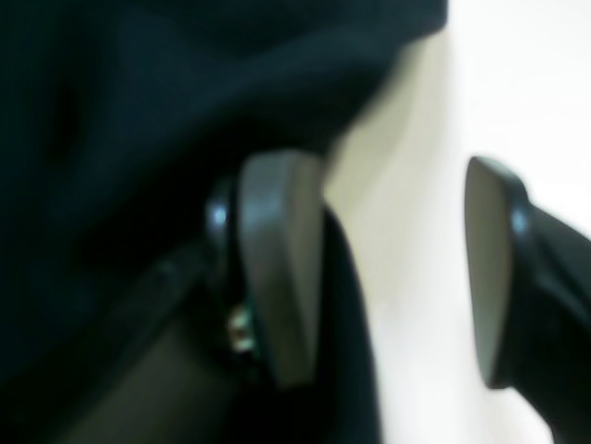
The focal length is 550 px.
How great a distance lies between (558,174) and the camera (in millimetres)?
161

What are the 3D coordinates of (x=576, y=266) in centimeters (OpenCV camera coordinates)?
(4.1, 0.7, 7.5)

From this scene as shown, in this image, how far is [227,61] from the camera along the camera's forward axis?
0.142m

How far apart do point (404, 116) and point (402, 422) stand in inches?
3.55

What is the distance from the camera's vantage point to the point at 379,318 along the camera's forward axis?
6.23 inches

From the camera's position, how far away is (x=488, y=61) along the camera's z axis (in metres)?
0.160

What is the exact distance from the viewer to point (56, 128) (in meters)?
0.143

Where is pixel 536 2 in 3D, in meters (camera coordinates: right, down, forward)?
(0.074, -0.067, 0.160)

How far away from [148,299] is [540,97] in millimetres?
133

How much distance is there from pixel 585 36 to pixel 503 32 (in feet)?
0.092

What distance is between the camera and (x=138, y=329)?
7.7cm

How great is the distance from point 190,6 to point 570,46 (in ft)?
0.368

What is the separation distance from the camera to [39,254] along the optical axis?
141 mm

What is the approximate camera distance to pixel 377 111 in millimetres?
158

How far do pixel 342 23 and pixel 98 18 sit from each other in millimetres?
59

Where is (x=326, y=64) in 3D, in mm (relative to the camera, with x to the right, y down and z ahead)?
(8, -39, 139)

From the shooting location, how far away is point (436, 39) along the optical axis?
159mm

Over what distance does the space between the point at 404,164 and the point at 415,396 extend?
69 millimetres
